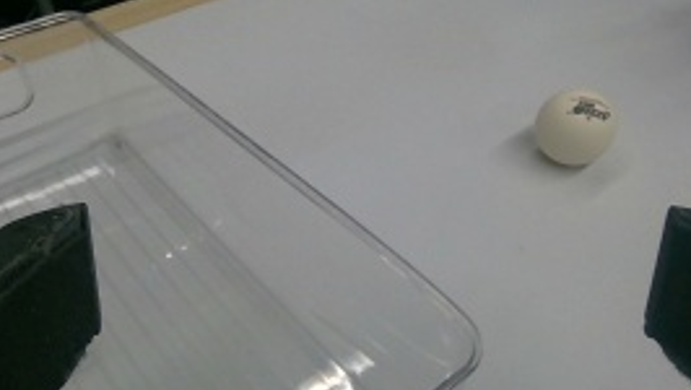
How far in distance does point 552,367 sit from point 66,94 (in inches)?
10.79

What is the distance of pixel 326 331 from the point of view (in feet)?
0.779

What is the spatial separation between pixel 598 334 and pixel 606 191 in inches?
3.68

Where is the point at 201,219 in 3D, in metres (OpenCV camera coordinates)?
(-0.073, 0.012, 0.281)

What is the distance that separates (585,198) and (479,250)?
0.071 m

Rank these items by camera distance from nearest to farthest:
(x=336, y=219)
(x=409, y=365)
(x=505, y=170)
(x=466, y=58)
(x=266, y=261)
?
(x=336, y=219) → (x=409, y=365) → (x=266, y=261) → (x=505, y=170) → (x=466, y=58)

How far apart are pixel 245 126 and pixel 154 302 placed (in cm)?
13.5

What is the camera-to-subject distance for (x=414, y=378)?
22.2 centimetres

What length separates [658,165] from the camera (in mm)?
319

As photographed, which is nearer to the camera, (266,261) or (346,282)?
(346,282)

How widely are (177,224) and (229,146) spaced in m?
0.087

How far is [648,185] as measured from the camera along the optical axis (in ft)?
1.003

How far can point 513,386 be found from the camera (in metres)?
0.222

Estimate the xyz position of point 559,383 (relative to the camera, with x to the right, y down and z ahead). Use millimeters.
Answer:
(83, 73, 223)

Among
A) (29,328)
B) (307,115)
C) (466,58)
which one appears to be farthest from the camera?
(466,58)

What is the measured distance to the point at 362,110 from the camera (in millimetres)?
353

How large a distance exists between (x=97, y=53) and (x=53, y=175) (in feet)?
0.246

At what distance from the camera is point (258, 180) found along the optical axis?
0.686 feet

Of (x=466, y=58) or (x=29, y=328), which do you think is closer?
(x=29, y=328)

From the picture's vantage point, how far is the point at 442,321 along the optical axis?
6.01 inches

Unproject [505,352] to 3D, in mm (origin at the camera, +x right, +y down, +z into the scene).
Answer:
(65, 64, 232)

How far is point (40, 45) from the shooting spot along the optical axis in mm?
273

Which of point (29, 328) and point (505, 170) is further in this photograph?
point (505, 170)
